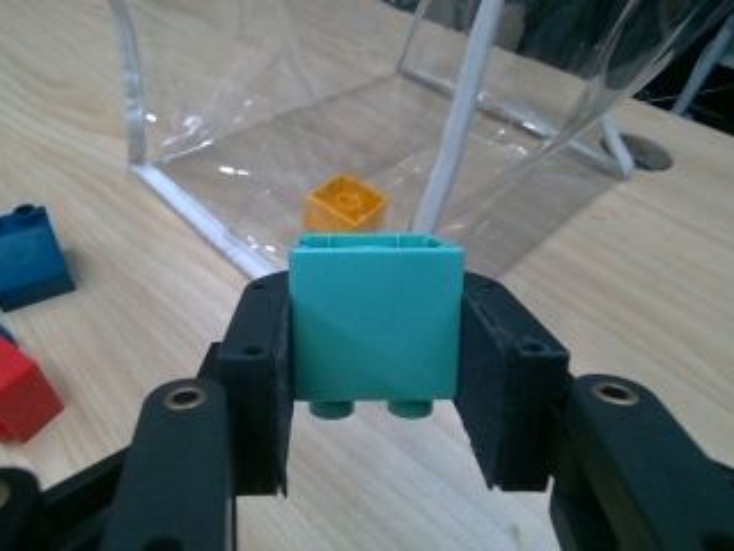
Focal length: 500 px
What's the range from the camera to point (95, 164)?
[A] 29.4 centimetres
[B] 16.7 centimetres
A

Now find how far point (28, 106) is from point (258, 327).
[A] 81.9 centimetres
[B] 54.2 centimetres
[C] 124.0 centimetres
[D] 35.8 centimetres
D

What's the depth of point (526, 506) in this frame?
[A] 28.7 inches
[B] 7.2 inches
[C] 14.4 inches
B

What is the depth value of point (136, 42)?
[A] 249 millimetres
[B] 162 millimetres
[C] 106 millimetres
A

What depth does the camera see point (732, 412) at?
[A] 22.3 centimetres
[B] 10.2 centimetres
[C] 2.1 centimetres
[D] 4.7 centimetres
A

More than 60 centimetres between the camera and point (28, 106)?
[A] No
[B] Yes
A

